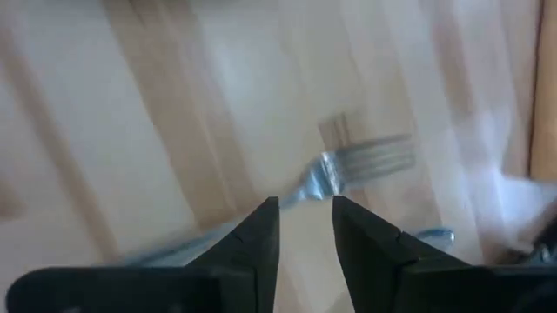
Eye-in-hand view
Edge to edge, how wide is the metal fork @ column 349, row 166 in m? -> 0.029
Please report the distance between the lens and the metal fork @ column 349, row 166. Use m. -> 0.191
